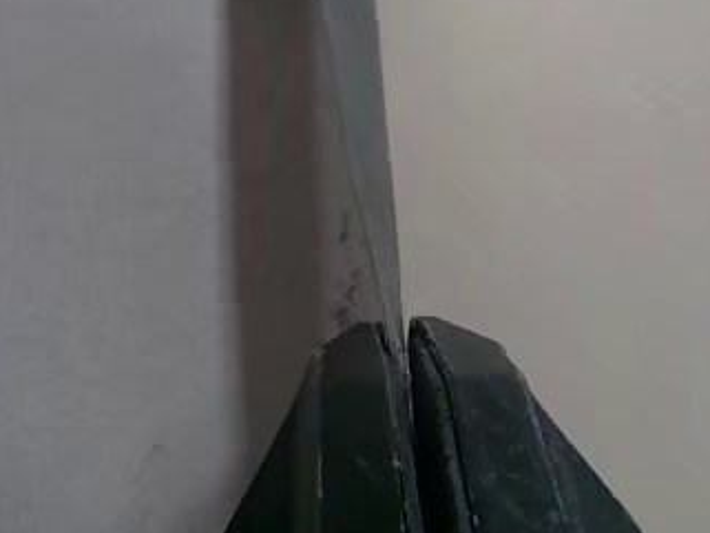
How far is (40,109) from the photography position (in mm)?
122

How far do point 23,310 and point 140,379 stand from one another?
0.018 meters

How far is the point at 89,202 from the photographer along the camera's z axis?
11.6 centimetres

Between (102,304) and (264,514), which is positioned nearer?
(264,514)

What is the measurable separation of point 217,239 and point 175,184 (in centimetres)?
1.1

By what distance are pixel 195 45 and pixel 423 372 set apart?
75 millimetres

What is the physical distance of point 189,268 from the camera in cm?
11.4

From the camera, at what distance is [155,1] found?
0.441ft

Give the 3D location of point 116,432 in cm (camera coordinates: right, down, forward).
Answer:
(-2.9, 2.0, 10.3)

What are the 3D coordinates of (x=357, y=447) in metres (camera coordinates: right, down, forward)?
(0.000, 0.015, 0.070)

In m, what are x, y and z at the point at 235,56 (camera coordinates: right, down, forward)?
(-0.018, -0.032, 0.131)

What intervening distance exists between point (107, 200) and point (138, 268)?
0.45 inches

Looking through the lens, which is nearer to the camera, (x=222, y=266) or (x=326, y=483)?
(x=326, y=483)

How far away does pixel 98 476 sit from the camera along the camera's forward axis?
100 millimetres

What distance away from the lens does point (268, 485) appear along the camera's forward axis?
0.226ft

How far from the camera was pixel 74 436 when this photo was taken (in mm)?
102

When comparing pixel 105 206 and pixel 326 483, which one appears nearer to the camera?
pixel 326 483

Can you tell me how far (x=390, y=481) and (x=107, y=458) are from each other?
4.7cm

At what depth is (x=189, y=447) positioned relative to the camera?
0.335 ft

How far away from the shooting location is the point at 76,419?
4.06 inches
